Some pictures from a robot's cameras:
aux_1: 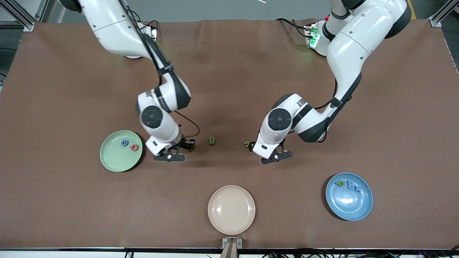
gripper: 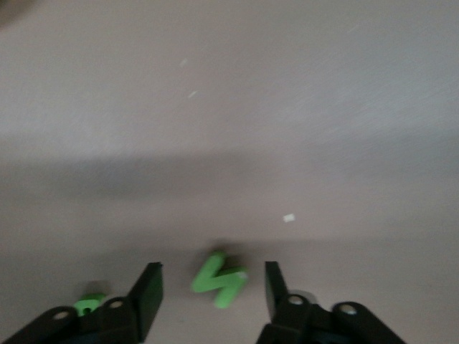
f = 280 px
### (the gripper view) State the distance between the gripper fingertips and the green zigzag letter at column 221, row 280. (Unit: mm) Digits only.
30

